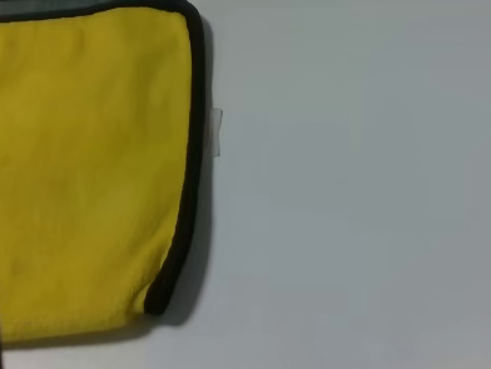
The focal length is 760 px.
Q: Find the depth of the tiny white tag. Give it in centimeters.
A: ~48.7 cm
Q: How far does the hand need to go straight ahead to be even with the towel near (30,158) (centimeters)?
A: ~32.9 cm
